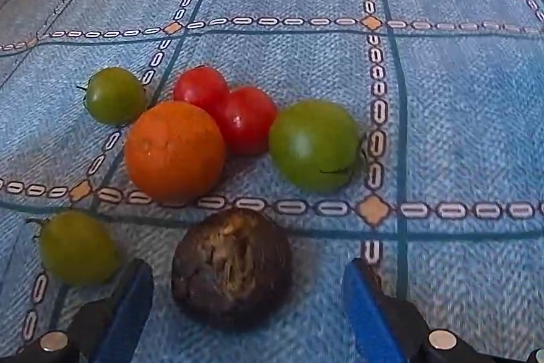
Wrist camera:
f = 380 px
Q: To widen the gap between the dark wrinkled fruit at (231, 267) and the large green tomato at (315, 145) by nudging only the large green tomato at (315, 145), which side of the large green tomato at (315, 145) do you touch, right or left, in the camera's view?
A: left
Q: If a gradient fades the image to black at its top edge, which of the dark wrinkled fruit at (231, 267) or the large green tomato at (315, 145) would be dimmed more?
A: the large green tomato
Q: In which direction, leftward or rightward from the camera, would a sideways sweep of the dark wrinkled fruit at (231, 267) bring it into contact with the large green tomato at (315, 145)?
A: rightward
Q: If you rotated this photo by 180 degrees, would the dark wrinkled fruit at (231, 267) be the lower of the two, compared with the large green tomato at (315, 145)?
A: no
